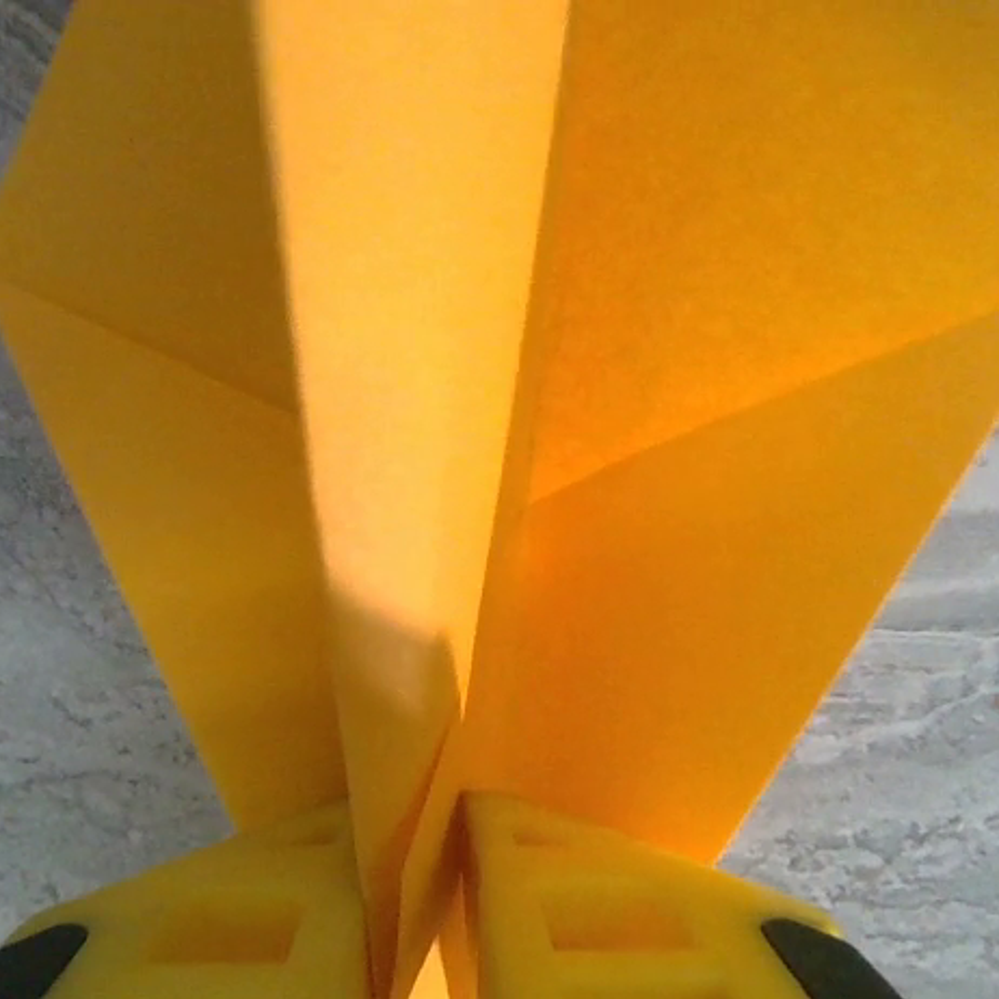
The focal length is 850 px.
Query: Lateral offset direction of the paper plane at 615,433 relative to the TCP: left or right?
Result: right
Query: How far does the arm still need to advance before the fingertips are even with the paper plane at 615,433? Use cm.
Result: approx. 1.5 cm
